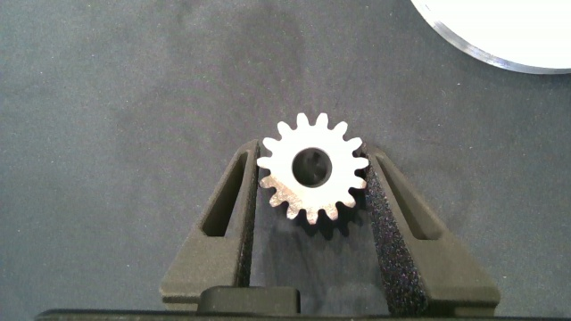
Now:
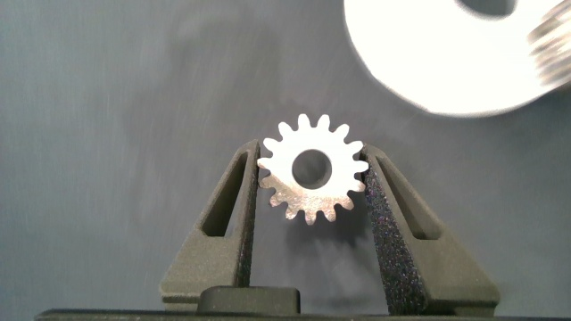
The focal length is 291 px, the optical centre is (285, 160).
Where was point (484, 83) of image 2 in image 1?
[553, 34]
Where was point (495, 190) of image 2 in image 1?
[558, 171]
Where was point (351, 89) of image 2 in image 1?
[381, 43]
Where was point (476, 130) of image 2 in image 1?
[536, 97]
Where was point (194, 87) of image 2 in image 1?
[192, 37]
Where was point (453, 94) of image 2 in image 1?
[510, 50]
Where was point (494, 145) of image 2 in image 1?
[559, 116]
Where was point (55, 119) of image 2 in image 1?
[28, 71]
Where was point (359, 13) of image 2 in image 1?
out of view
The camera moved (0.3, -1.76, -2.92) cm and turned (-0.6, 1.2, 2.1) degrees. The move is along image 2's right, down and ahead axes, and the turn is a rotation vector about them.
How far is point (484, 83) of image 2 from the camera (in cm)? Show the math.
Match in image 1: (553, 34)
Lens distortion: small
Corrected for the turn = (553, 34) rotated by (0.6, -1.2, -2.1) degrees = (538, 23)
Parallax in y = 23 − 83 = -60 px
Pixels from centre = 23 − 160 = -137 px
Depth = (focal length × move down − pixels from centre × move ahead) / parallax = (291 × (-1.76) − (-137) × (-2.92)) / (-60) = (-512.16 − 400.04) / (-60) = -912.2 / (-60) = 15.2 cm
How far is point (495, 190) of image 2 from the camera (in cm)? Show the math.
Match in image 1: (558, 171)
Lens distortion: small
Corrected for the turn = (558, 171) rotated by (0.6, -1.2, -2.1) degrees = (547, 158)
Parallax in x = 547 − 495 = 52 px
Pixels from centre = 547 − 285 = 262 px
Depth = (focal length × move right − pixels from centre × move ahead) / parallax = (291 × 0.3 − 262 × (-2.92)) / 52 = (87.3 − (-765.04)) / 52 = 852.34 / 52 = 16.4 cm
